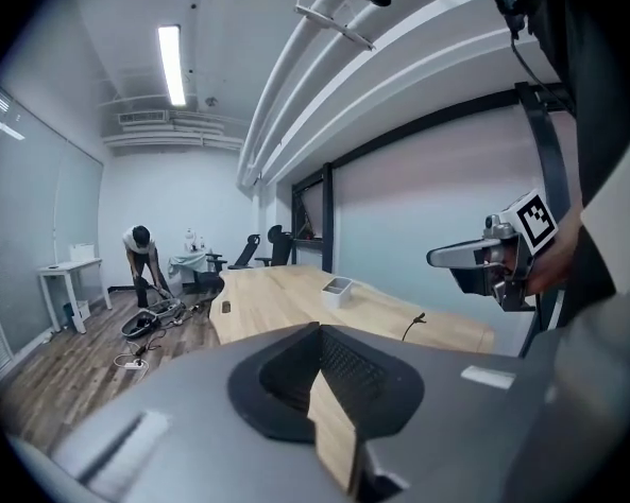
The distance between the lens and the surface at <357, 217> is 1.43 m.
The direct distance between the surface at <309, 137> and the surface at <448, 274> works out to 1.71 m.
Judging by eye, the surface at <176, 167> is 2.30 m from the camera.
The depth of the surface at <190, 279> exceeds that of the surface at <448, 274> by 1.75 m.
The direct distance between the surface at <357, 217> and the surface at <190, 279> works out to 3.04 m.
The z-distance from the camera to the surface at <408, 242> is 1.01 m.
